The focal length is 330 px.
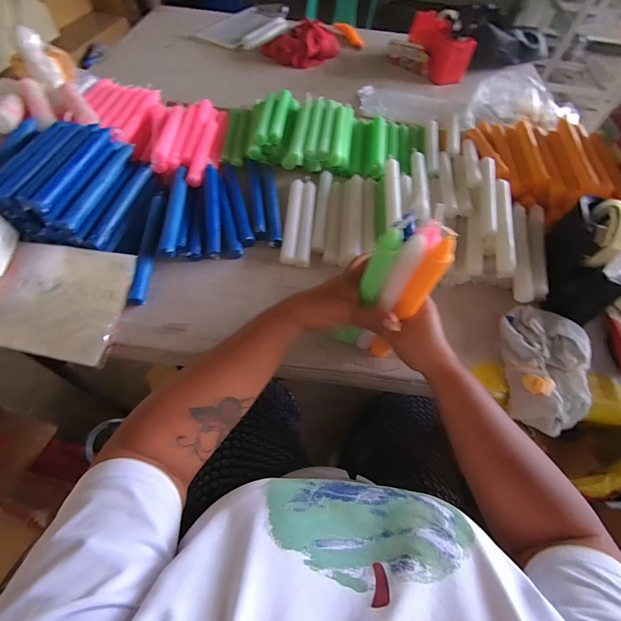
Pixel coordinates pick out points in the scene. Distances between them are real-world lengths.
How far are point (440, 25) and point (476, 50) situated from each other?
117 millimetres

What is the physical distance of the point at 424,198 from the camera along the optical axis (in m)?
0.538

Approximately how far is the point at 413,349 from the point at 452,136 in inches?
21.51

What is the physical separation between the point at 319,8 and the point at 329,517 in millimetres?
2527

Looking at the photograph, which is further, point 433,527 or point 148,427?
point 148,427

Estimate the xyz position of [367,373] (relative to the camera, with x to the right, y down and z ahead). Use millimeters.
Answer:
(77, 84, 443)

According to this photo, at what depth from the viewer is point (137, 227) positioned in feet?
1.659

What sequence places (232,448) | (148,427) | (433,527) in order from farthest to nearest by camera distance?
1. (232,448)
2. (148,427)
3. (433,527)

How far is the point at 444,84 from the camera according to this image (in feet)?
2.907

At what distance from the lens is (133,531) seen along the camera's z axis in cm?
22.1

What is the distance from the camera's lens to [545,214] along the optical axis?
1.913ft

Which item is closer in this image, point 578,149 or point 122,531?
point 122,531

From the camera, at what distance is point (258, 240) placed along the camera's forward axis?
0.524 metres

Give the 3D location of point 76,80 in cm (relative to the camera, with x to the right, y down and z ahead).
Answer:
(-48.7, -48.0, 68.3)

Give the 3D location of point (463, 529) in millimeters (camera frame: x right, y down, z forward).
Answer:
(118, 168, 251)

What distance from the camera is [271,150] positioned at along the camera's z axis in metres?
0.624

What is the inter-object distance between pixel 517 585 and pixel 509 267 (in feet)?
1.207

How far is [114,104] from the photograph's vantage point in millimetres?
658

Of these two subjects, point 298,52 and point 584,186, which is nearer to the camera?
point 584,186

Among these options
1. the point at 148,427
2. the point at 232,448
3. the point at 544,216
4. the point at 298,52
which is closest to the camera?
the point at 148,427

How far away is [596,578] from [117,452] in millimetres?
388

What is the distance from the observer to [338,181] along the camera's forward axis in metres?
0.612

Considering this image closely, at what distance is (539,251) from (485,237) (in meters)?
0.095
